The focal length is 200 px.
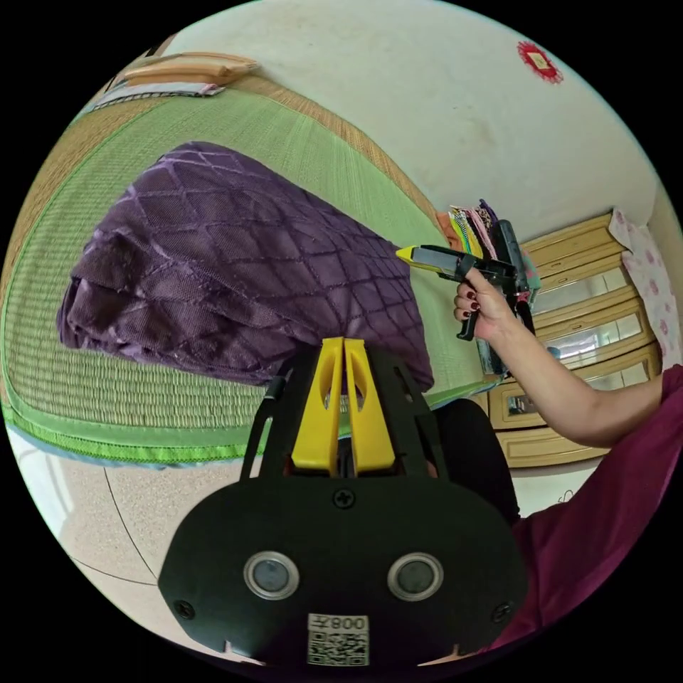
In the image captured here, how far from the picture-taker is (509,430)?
5.306ft

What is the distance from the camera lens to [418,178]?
3.524 feet

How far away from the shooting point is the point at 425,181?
109.8 cm

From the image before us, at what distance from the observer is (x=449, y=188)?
3.702 feet

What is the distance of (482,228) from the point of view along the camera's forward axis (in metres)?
1.035

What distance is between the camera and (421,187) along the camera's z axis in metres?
1.145

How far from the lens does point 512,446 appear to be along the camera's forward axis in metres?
1.571

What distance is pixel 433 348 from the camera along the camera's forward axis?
54.2 centimetres

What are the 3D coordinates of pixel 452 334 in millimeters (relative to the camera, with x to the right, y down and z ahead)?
(413, -49, 694)

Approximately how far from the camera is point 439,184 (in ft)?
3.640
